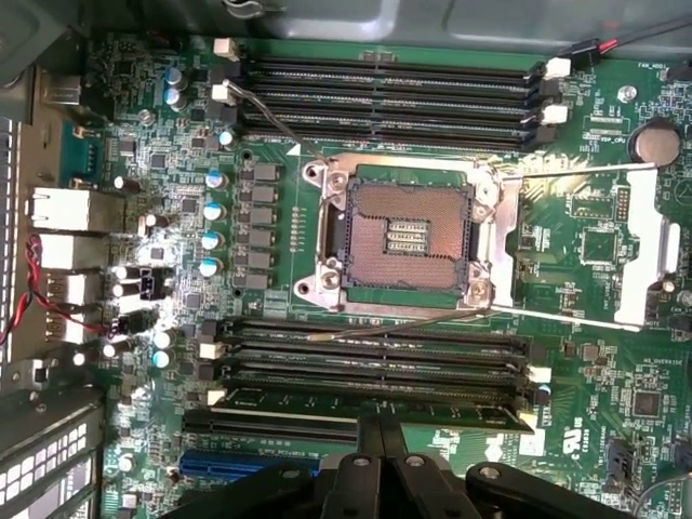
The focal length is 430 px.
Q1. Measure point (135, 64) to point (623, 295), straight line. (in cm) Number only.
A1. 24.0

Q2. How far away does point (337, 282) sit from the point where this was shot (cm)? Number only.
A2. 20.1

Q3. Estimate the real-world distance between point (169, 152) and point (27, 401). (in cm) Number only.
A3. 12.9

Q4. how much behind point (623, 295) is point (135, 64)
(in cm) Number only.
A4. 5.0

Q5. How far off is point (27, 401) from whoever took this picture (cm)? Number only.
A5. 18.6

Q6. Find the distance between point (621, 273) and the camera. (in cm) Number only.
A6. 20.2

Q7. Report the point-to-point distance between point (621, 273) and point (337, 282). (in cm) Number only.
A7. 13.6

